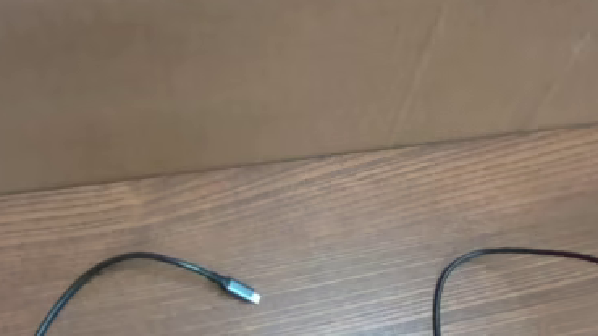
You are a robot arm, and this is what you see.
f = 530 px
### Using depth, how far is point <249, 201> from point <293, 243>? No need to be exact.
roughly 5 cm

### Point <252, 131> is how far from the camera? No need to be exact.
Somewhere near 44 cm.

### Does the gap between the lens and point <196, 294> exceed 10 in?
Yes

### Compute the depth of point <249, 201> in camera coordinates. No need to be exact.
Point <249, 201> sits about 45 cm away.

